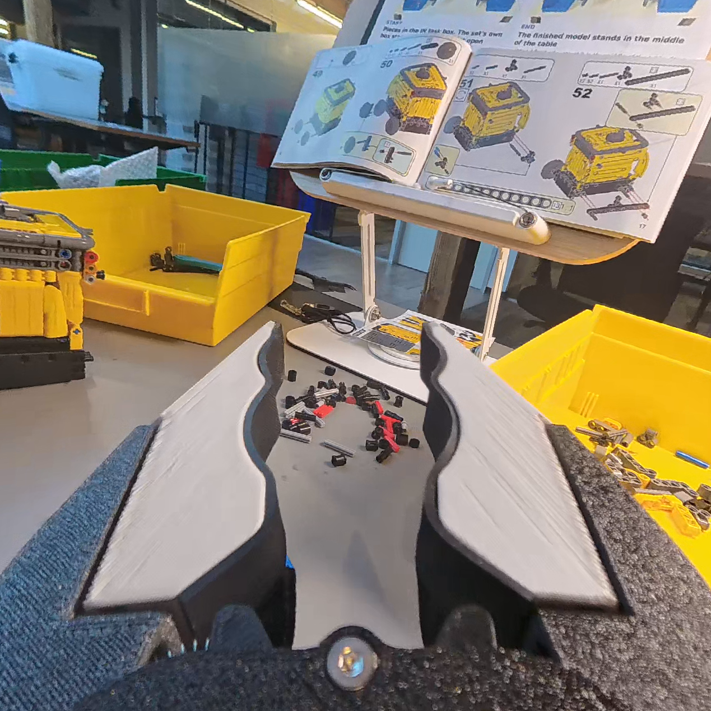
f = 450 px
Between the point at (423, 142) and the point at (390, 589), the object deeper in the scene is the point at (423, 142).
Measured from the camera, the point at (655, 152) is 12.3in away.
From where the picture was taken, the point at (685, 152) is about 12.0in away.
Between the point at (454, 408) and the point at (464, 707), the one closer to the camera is the point at (464, 707).
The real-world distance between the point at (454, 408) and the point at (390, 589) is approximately 6.1in.
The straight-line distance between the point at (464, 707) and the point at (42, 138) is 162.1in.
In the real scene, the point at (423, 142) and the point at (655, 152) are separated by 6.8in, point to point.
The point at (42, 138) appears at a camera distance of 125.5in.
